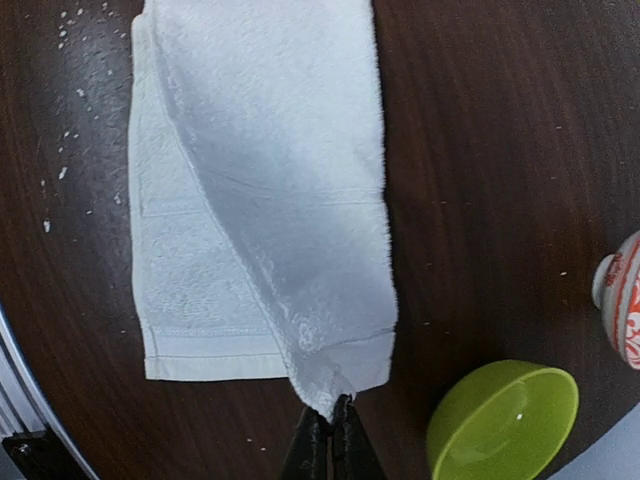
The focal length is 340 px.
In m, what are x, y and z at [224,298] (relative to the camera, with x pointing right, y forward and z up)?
(-0.053, 0.173, -0.032)

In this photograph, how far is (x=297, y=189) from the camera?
17.0cm

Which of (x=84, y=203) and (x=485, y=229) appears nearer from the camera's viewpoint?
(x=84, y=203)

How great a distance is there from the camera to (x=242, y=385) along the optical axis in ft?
0.60

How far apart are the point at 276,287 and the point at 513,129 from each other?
175 millimetres

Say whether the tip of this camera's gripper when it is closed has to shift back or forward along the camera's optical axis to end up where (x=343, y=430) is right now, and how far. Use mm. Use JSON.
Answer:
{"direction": "back", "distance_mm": 17}

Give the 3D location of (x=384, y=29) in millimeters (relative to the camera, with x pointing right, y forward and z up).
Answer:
(34, 168, 120)

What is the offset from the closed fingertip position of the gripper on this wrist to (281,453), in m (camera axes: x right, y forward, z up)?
(-0.030, 0.100, -0.088)

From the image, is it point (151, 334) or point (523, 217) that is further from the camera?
point (523, 217)

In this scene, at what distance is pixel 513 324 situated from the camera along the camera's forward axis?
0.674 ft

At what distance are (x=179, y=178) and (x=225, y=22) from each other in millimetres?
87

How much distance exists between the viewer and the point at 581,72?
7.55 inches

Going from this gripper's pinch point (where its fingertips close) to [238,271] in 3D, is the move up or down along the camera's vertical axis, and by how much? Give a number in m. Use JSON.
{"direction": "up", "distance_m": 0.037}

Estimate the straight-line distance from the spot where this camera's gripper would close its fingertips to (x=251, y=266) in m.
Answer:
0.10

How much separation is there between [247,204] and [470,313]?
0.490ft

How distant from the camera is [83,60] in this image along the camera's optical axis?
144mm

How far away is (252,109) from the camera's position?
6.32 inches

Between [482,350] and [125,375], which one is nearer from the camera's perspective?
[125,375]

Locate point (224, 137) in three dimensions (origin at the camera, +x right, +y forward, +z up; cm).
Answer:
(-5.0, 16.0, 5.0)

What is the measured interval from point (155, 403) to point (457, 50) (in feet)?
0.94

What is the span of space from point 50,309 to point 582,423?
0.47 m

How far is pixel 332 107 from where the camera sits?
0.547 feet

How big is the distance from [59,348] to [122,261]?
0.08 m

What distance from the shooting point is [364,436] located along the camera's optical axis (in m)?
0.07

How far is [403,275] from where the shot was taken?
187 millimetres
